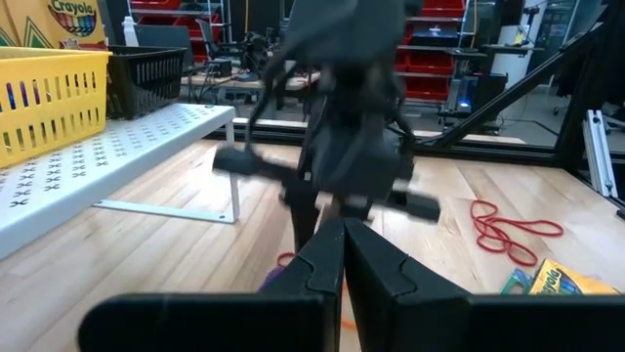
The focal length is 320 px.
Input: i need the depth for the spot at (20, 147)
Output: 17.9 cm
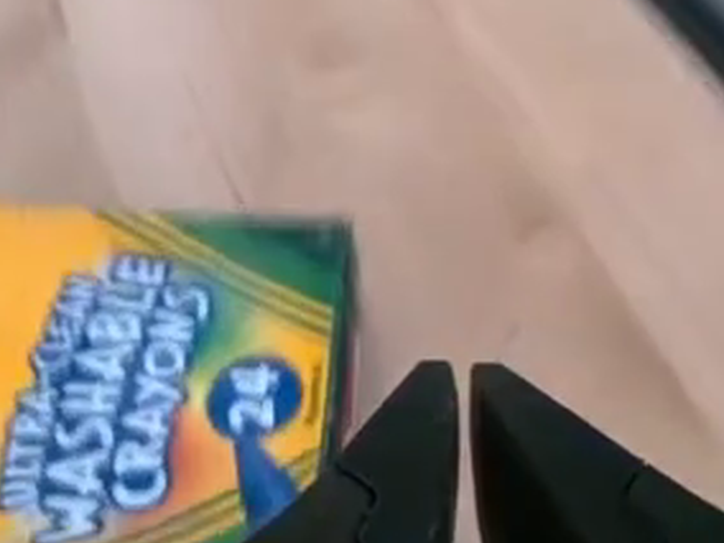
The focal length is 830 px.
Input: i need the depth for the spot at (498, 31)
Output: 21.9 cm
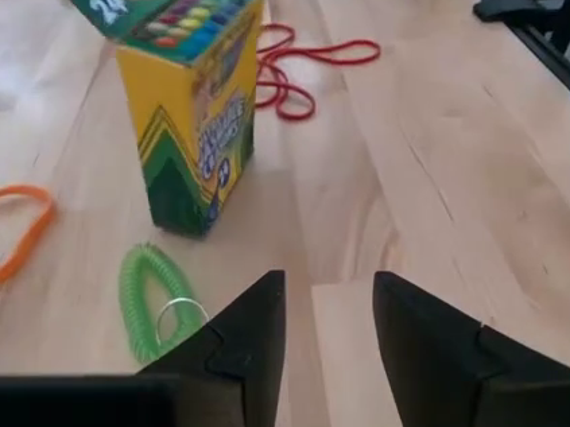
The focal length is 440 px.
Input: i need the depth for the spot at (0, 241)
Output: 22.0 cm
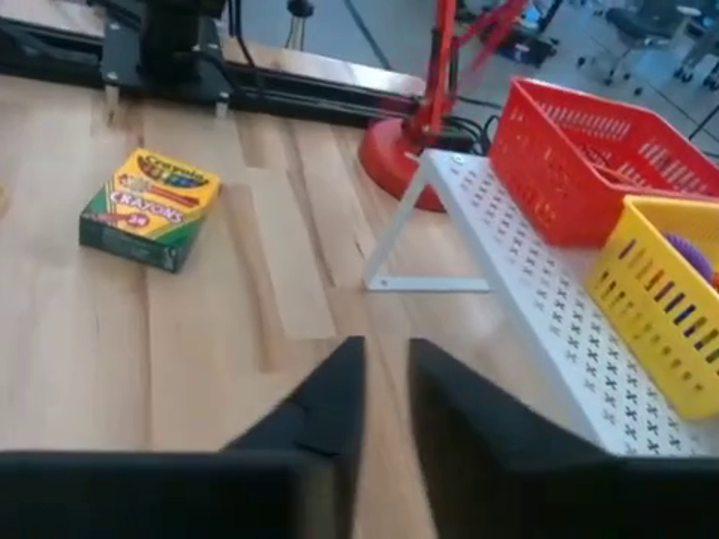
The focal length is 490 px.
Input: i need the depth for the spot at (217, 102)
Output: 51.0 cm
